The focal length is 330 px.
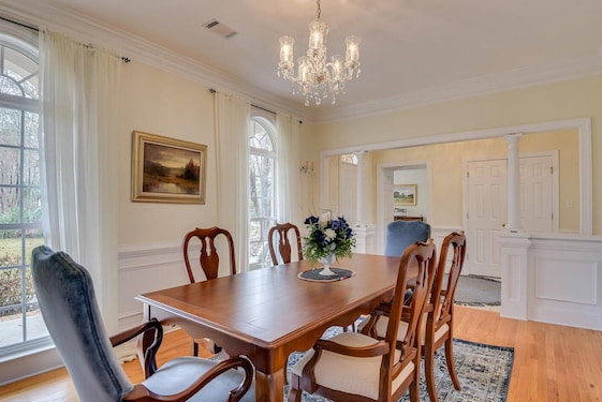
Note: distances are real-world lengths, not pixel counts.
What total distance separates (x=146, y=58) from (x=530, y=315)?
4.79 meters

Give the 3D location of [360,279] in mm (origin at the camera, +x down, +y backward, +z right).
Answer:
(515, -2190, 387)

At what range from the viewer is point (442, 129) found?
4.21 m

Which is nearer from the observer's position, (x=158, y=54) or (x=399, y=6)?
(x=399, y=6)

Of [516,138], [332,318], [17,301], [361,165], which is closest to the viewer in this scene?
[332,318]

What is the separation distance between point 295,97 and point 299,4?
6.97ft

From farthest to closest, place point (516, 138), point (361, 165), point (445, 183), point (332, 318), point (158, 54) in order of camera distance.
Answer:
point (445, 183), point (361, 165), point (516, 138), point (158, 54), point (332, 318)

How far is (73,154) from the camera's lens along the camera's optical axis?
2.56 metres

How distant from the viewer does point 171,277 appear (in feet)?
10.9

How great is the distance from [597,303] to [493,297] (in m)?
1.24

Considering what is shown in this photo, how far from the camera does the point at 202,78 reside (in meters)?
3.60

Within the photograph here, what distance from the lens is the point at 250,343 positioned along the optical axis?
1.24 metres

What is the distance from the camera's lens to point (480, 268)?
5791 mm

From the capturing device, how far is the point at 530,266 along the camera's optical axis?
12.2 feet

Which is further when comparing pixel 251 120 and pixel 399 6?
pixel 251 120

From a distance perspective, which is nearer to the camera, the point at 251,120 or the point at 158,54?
the point at 158,54

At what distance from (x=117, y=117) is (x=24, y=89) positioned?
63 cm

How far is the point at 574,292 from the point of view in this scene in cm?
349

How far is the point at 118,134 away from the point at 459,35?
10.2 ft

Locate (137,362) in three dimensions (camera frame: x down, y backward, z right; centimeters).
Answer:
(129, -263, -130)

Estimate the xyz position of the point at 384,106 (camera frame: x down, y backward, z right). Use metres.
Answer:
(-1.32, -4.64, 1.17)

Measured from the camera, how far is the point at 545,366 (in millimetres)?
2623

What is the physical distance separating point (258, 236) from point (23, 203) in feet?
8.20
